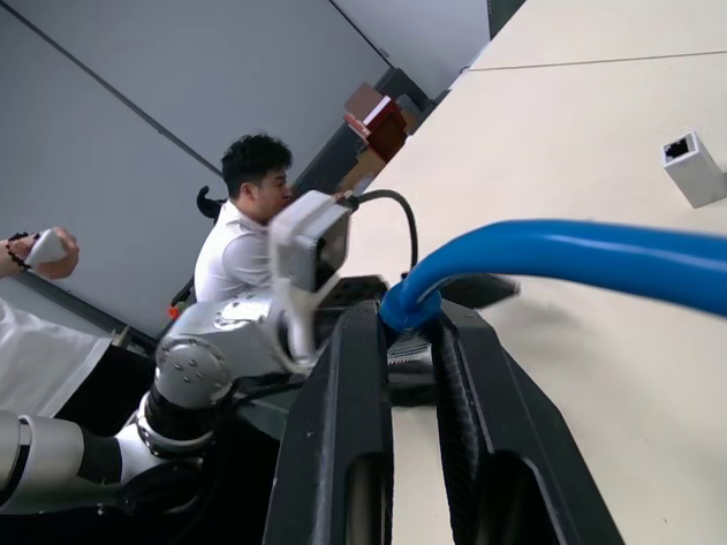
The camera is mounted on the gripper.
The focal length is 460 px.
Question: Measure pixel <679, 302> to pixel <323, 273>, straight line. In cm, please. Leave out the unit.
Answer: 22.4

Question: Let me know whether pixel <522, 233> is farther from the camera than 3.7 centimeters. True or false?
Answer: True

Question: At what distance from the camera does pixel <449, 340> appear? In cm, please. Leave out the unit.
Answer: 7.7

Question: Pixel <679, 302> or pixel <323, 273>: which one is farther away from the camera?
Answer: pixel <323, 273>

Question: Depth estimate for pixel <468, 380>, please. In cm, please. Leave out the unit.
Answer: 6.8

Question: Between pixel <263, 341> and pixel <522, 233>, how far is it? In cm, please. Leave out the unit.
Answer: 26.3

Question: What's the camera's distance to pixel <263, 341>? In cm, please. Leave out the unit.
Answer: 30.0

